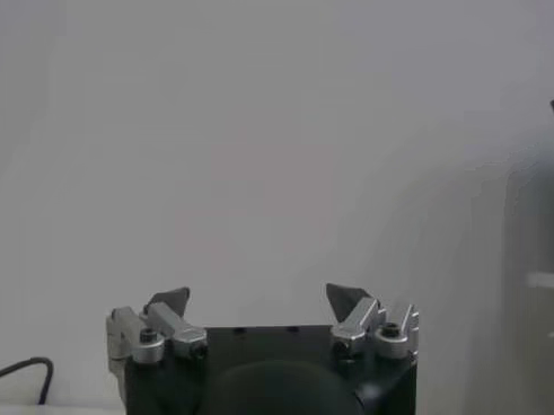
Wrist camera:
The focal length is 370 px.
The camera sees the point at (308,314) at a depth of 52.8 centimetres.
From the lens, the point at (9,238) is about 43.8 centimetres away.
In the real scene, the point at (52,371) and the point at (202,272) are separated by 22.3 centimetres, point to point.
